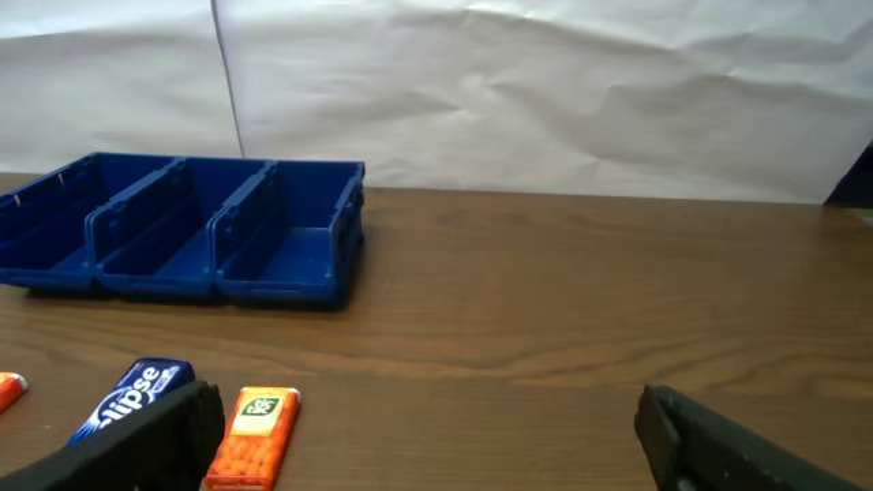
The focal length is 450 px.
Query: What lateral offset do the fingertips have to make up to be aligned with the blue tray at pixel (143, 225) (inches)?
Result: Left 10.7 in
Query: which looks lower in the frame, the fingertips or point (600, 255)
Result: The fingertips
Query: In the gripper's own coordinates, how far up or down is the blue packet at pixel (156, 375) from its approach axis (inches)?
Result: Down 5.2 in
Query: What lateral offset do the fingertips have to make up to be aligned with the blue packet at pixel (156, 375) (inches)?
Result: Left 7.1 in
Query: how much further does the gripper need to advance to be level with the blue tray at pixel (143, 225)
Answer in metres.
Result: 0.289 m
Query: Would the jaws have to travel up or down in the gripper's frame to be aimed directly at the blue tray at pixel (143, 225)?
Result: Down
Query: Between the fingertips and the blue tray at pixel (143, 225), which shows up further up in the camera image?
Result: The blue tray at pixel (143, 225)
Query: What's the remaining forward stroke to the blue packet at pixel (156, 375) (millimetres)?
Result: 136 mm
